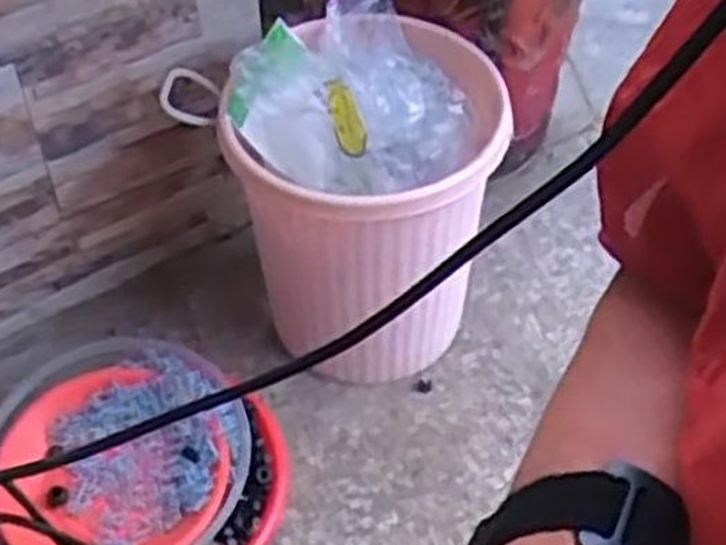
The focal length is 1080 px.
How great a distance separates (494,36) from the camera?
3.596ft

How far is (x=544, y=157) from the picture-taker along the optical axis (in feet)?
4.291

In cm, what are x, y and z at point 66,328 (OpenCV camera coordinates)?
(-31.9, 6.0, 116.0)

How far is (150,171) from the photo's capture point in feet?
3.623

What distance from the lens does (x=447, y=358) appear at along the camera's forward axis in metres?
1.110

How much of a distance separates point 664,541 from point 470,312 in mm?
839

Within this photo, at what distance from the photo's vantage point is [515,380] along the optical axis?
110.8 cm

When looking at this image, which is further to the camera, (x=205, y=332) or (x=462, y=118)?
(x=205, y=332)

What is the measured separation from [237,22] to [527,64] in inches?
12.72

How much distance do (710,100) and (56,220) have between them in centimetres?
85.0

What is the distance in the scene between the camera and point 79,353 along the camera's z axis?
101.7 centimetres

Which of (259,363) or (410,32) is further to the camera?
(259,363)

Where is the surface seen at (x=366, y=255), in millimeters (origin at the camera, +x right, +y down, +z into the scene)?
(3, -16, 956)

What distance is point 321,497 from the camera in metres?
1.008

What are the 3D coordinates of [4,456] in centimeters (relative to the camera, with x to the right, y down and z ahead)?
(-31.6, 16.2, 96.1)

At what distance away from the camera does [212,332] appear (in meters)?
1.116

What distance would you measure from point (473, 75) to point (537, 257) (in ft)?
0.923

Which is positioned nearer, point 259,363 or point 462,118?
point 462,118

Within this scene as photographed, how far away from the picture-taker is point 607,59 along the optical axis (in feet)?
4.908

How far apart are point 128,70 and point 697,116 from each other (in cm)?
76.3

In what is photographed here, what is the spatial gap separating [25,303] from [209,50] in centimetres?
32.4
